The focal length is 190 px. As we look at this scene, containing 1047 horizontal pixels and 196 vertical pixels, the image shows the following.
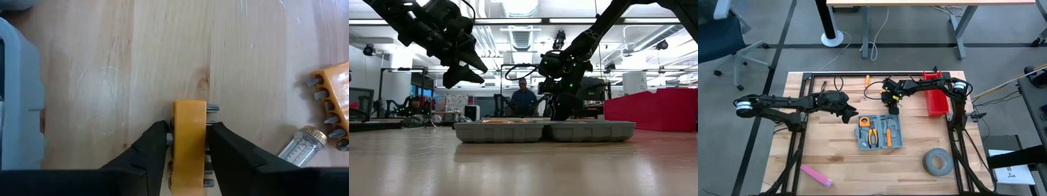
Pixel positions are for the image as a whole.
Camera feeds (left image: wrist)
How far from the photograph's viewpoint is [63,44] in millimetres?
104

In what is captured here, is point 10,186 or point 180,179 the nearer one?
point 10,186

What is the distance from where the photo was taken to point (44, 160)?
10.2cm

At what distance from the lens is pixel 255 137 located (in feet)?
0.356

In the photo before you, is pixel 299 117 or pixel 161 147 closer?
pixel 161 147

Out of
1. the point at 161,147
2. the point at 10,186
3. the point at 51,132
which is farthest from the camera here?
the point at 51,132

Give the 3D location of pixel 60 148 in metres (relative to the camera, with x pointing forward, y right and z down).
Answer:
(0.103, -0.063, 0.028)

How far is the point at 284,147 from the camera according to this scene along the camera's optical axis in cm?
10.9

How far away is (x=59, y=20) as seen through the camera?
0.105 m

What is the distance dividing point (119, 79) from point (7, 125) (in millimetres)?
53

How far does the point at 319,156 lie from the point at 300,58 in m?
0.059

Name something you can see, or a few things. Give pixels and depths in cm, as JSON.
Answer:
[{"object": "yellow bit holder", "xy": [189, 140], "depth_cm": 9.8}]

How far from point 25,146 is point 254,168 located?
9.6 centimetres

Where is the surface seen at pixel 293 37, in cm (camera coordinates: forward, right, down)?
(11.1, 7.1, -3.6)

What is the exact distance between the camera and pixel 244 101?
10.9 cm

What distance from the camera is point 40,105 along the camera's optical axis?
0.096 metres

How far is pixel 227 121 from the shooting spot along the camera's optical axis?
0.108 meters

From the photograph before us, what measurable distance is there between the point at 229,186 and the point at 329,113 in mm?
80
